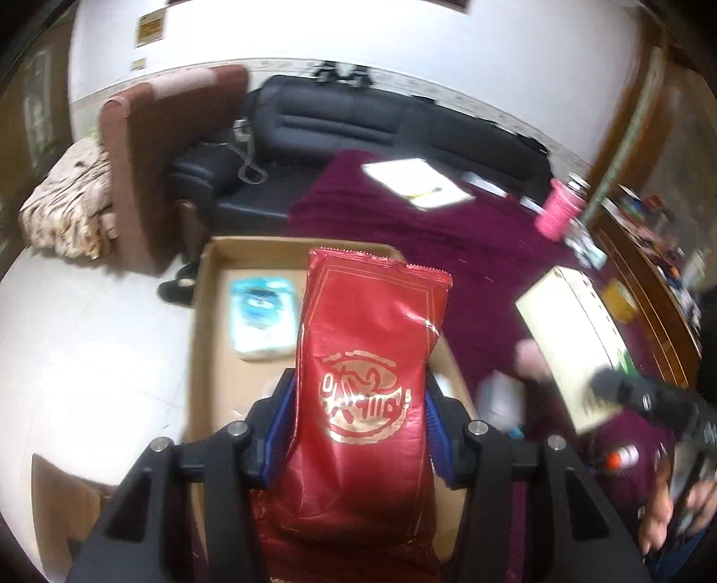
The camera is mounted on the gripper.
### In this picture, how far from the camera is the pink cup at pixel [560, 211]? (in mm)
Around 508 millimeters.

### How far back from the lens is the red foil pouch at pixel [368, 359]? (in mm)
101 millimeters or so.

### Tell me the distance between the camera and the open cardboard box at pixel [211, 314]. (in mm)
I'd estimate 225 millimeters.

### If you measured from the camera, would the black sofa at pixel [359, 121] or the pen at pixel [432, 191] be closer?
The pen is closer to the camera.

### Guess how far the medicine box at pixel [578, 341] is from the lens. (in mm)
113 millimeters from the camera.

